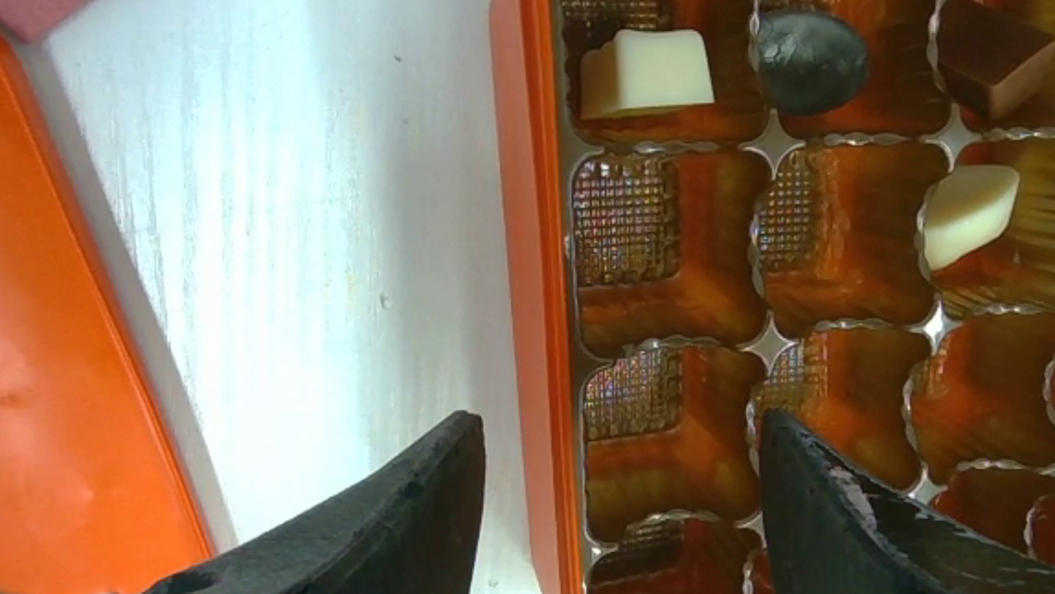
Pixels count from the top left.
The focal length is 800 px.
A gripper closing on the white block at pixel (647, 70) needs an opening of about 1.6 centimeters.
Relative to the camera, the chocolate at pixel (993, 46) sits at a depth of 18.4 centimeters.
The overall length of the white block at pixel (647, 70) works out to 2.7 centimeters.
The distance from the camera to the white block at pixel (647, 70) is 16.1 centimeters.
